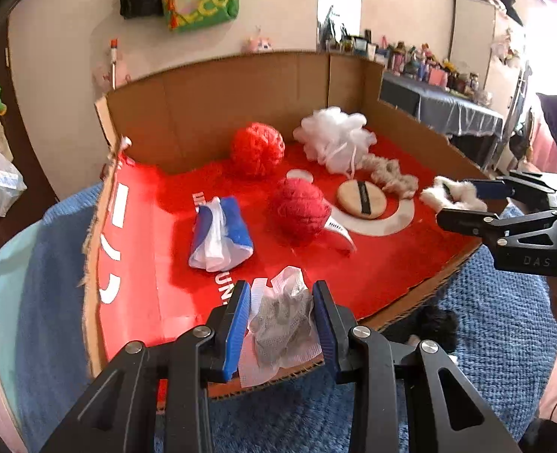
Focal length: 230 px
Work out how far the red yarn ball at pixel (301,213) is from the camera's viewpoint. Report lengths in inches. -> 7.0
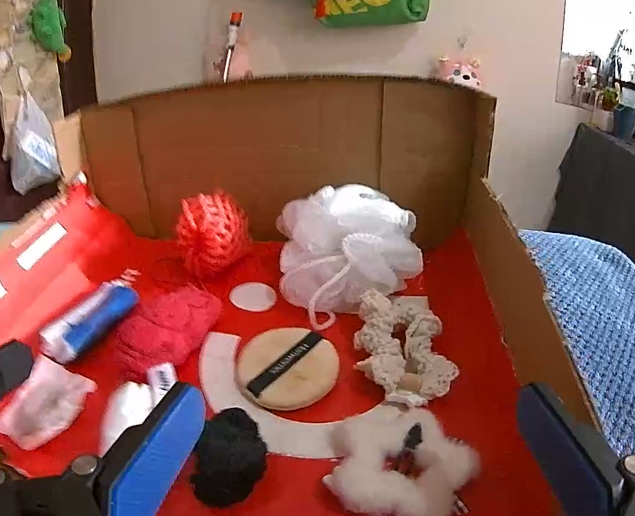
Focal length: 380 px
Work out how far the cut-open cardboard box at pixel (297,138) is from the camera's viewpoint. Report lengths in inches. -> 10.8
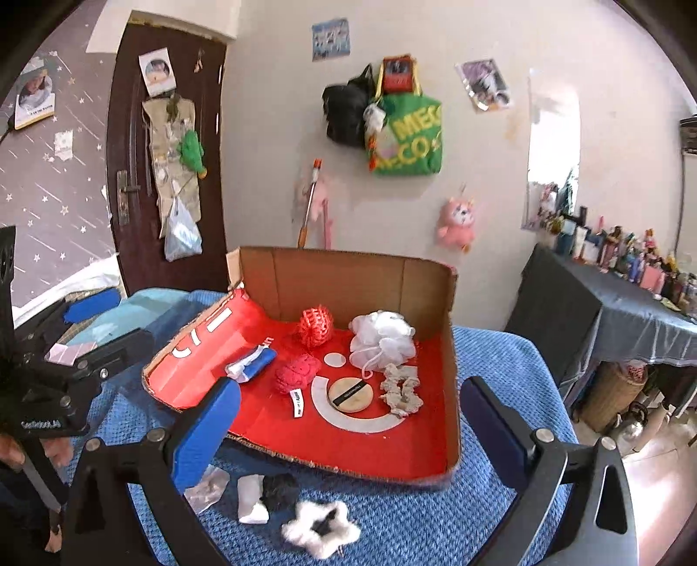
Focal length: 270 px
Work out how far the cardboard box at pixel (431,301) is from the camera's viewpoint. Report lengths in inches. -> 15.1
